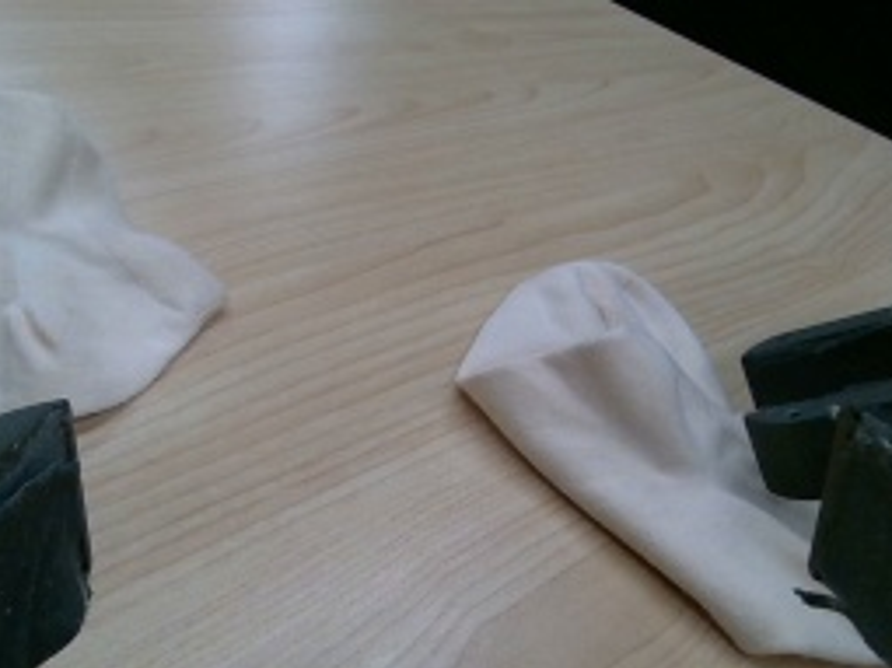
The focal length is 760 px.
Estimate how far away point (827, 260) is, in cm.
31.6
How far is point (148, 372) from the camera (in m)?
0.186
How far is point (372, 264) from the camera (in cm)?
24.2
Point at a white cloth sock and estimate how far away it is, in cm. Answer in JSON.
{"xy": [589, 375], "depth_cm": 19.1}
